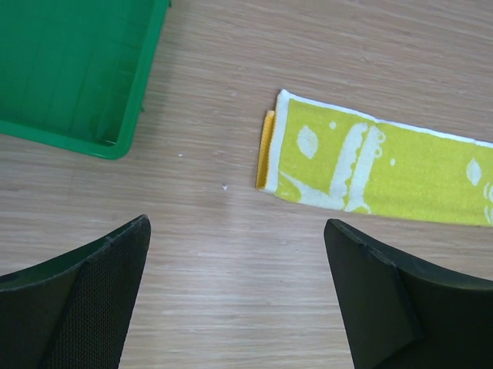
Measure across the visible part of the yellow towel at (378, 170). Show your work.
Real size ≈ 12.7 cm
Opposite edges: (368, 213), (391, 122)
Size in the image = √((391 − 368)² + (213 − 122)²) = 94 px
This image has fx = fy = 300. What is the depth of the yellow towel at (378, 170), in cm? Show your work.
Distance from the camera = focal length × real size / size in the image = 300 × 12.7 / 94 = 40.5 cm
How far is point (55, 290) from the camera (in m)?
0.071
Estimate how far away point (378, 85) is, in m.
0.404
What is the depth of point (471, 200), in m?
0.429
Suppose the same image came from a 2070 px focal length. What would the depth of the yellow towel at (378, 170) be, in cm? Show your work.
Distance from the camera = focal length × real size / size in the image = 2070 × 12.7 / 94 = 279.7 cm
